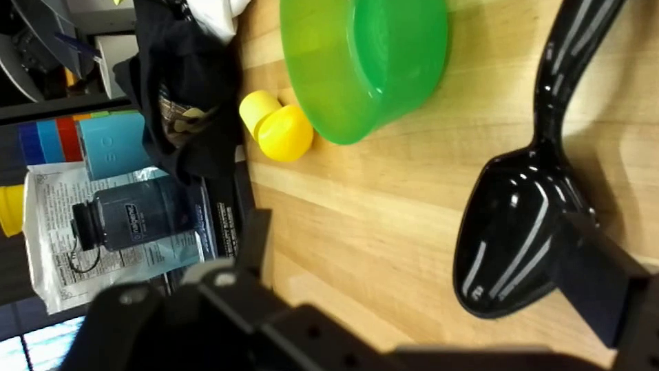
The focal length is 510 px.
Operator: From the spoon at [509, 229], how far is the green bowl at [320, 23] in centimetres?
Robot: 18.1 centimeters
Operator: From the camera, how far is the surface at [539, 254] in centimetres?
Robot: 21.3 centimeters
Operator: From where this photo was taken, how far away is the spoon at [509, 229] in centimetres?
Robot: 22.2 centimeters
